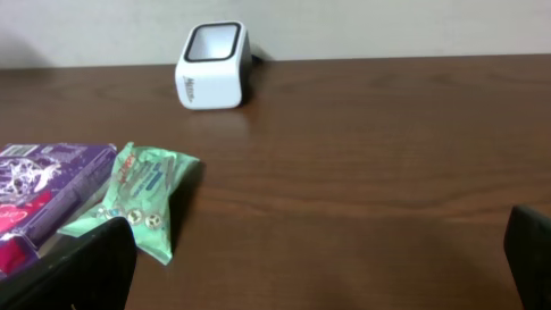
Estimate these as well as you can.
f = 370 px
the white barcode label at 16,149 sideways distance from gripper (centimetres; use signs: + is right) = -29
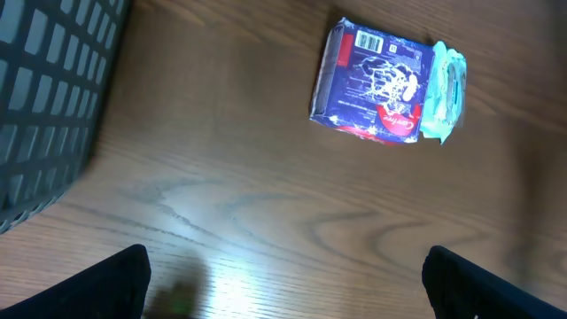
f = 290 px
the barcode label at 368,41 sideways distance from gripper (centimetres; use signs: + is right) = 10
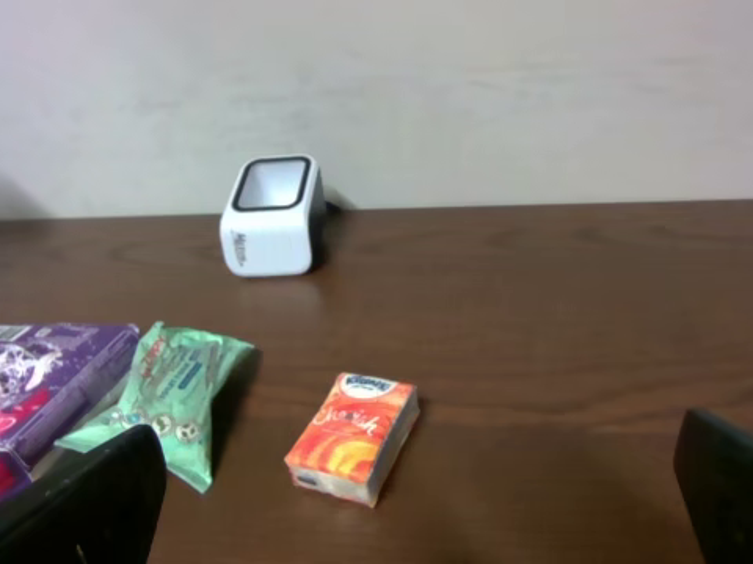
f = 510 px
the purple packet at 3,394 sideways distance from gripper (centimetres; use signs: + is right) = -24
